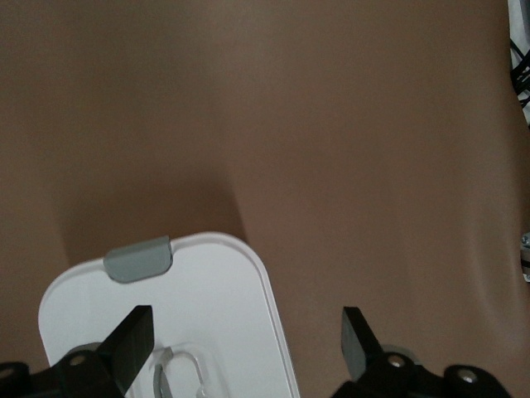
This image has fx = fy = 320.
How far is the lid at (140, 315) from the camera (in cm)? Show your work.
True size ~ 23.7 cm
Endpoints: (39, 315), (277, 315)
Size in the image = 277 - 39 = 238 px
Distance from the camera = focal length * true size / size in the image = 320 * 23.7 / 238 = 31.9 cm
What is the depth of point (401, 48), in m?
0.47
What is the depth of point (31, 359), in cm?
46.4
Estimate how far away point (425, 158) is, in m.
0.49
